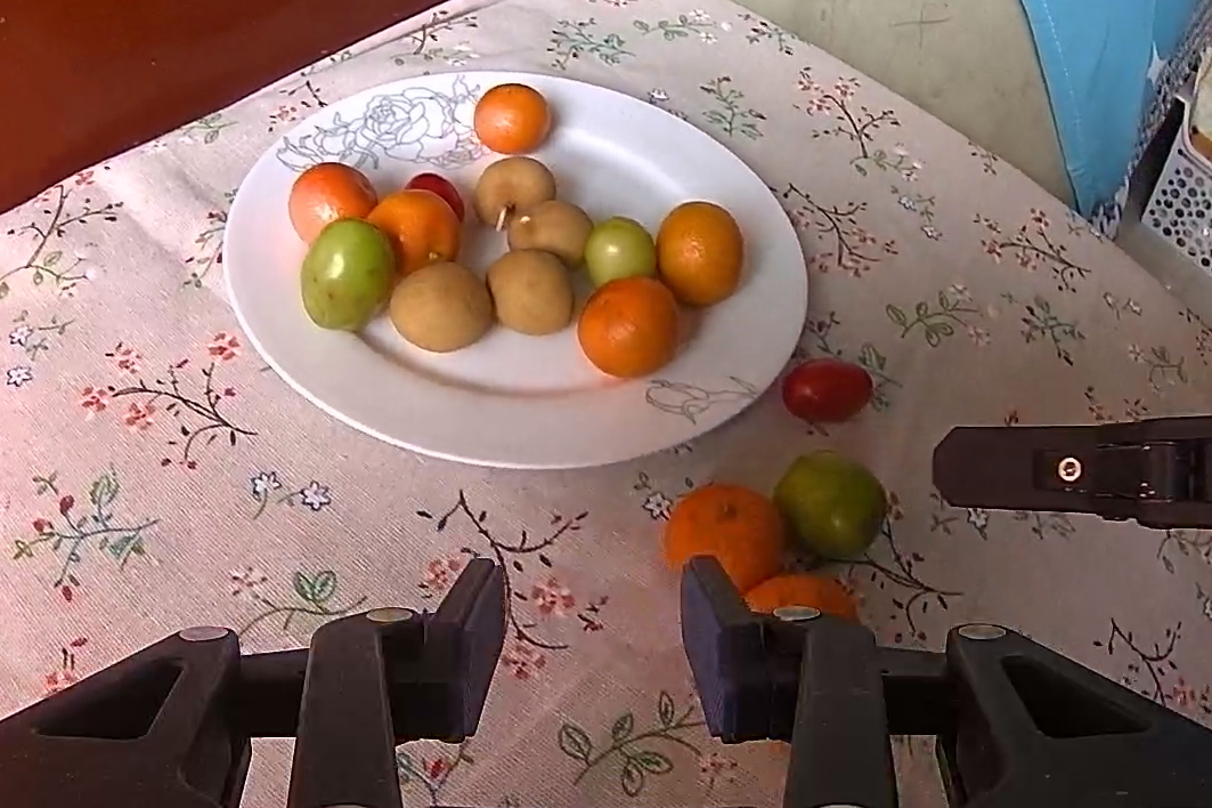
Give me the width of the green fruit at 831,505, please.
3.2 cm

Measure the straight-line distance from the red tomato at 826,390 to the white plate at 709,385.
3.9 cm

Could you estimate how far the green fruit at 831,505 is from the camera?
22.6 cm

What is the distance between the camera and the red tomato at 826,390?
26.5 cm

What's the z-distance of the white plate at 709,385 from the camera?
25.9 cm

